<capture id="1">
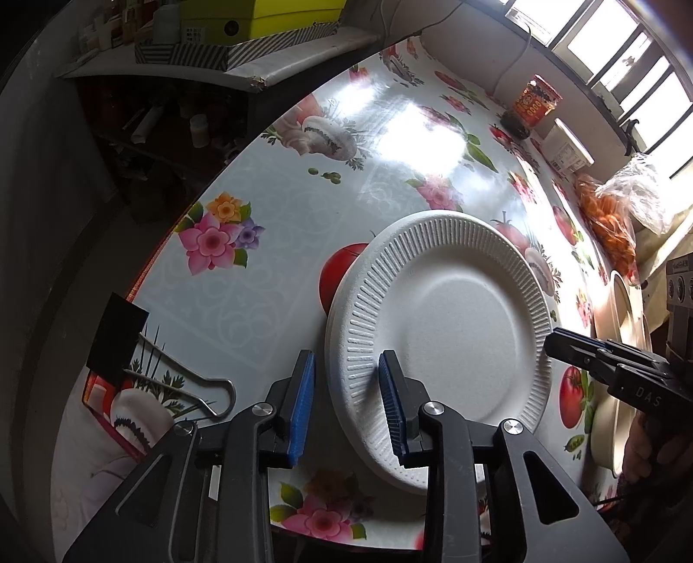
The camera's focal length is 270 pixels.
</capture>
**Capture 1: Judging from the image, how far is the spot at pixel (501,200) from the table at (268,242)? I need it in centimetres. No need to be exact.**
around 25 centimeters

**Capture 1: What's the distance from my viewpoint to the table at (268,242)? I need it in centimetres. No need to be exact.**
around 16 centimeters

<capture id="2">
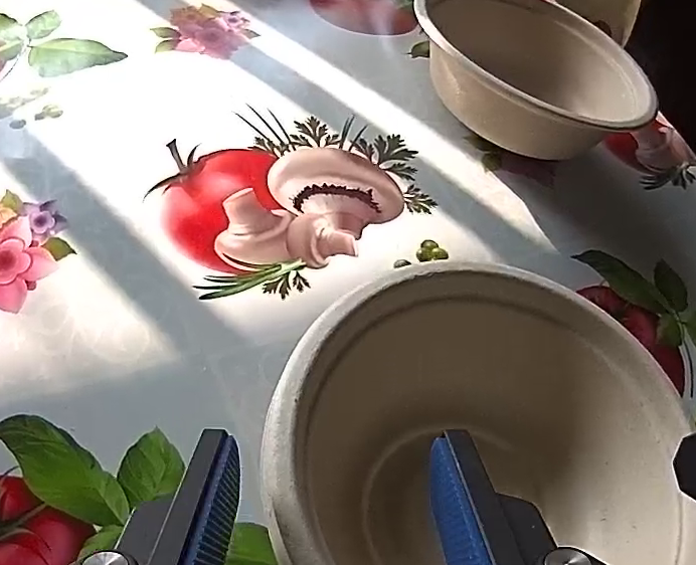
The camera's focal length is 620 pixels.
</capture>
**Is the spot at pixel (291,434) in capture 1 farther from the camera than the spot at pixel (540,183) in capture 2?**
no

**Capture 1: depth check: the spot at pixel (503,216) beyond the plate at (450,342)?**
yes

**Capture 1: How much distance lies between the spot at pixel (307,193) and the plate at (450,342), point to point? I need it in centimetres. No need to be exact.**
around 14 centimeters

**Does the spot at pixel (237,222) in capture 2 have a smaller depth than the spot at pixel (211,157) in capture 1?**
yes

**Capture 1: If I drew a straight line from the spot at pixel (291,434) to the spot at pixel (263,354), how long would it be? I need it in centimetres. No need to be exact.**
around 7 centimeters

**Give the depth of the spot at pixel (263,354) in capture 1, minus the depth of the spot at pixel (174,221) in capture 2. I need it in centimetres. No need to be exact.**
-10 centimeters

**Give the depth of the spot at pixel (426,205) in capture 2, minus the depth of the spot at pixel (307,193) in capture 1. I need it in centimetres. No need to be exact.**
9 centimeters

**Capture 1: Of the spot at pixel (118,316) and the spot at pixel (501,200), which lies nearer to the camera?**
the spot at pixel (118,316)

